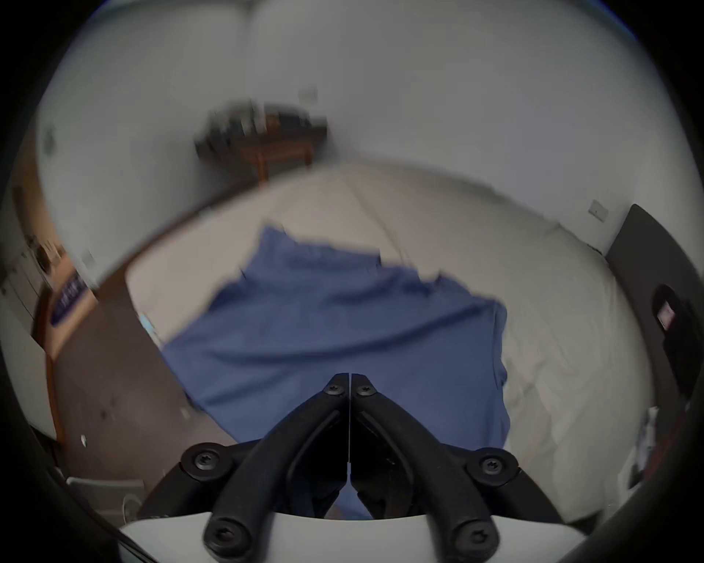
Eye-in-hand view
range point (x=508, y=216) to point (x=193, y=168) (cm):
221.0
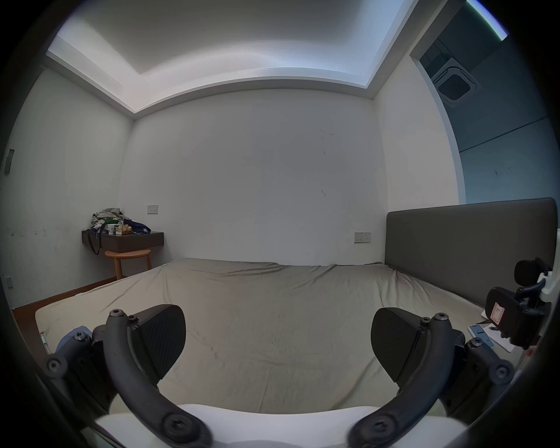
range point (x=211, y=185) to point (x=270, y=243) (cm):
79.3
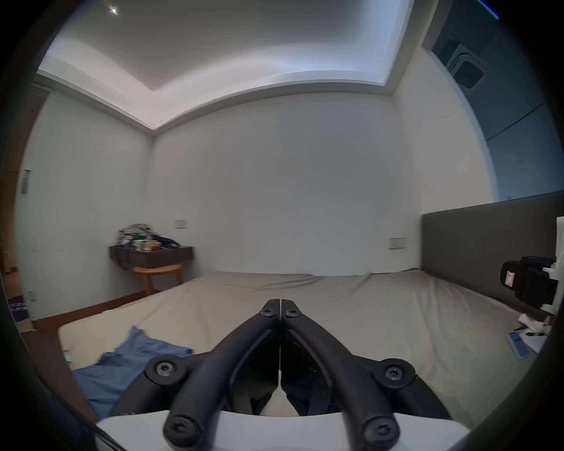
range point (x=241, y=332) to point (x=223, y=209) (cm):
161.3
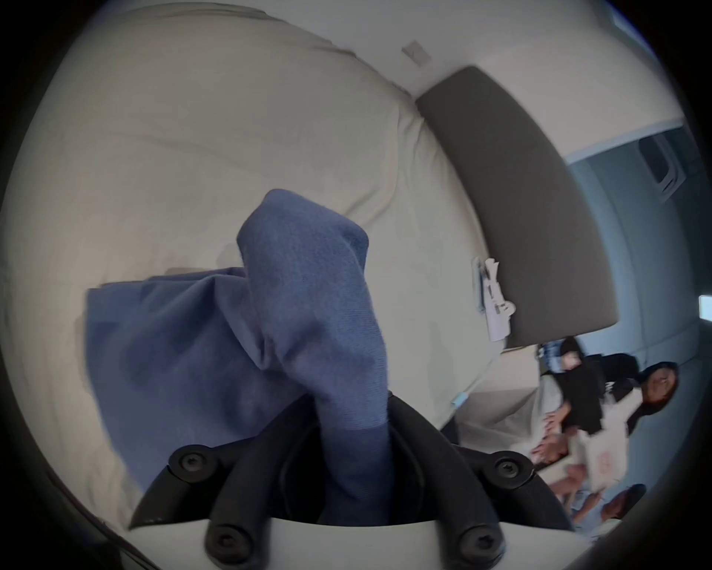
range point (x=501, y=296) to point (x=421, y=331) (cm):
57.0
